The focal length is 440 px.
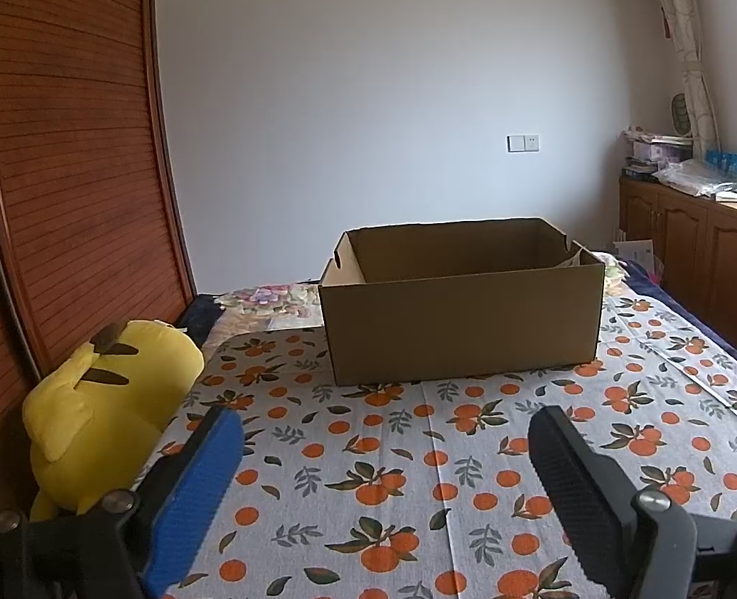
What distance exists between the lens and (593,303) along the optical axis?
1.423 ft

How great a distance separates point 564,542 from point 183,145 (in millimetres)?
2396

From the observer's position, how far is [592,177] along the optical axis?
6.993 ft

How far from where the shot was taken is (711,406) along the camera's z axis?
0.34 meters

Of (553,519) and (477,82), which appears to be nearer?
(553,519)

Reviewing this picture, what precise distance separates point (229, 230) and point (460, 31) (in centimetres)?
160.9

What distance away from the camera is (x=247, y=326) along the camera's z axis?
1224 millimetres

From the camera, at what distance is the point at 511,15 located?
182.3 centimetres

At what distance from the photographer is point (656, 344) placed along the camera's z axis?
47.1cm

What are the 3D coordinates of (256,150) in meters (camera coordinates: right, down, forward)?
(-0.586, -0.766, 2.123)

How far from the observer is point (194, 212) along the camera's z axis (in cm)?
224.4

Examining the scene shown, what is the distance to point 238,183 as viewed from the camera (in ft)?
7.18

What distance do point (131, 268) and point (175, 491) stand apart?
1.09 meters

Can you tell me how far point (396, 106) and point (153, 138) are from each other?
1.29 meters

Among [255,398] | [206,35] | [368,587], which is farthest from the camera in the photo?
[206,35]

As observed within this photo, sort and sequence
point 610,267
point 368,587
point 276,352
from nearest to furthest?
1. point 368,587
2. point 276,352
3. point 610,267

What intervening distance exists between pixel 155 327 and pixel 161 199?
63.7 centimetres

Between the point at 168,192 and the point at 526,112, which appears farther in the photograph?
the point at 526,112

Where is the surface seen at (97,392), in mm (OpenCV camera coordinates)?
(-439, 150, 597)

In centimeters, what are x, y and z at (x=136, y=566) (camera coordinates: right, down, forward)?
(-4.3, 4.8, 6.0)

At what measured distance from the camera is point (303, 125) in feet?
6.81

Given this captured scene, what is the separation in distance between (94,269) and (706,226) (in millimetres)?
2142

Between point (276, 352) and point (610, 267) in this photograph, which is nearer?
point (276, 352)
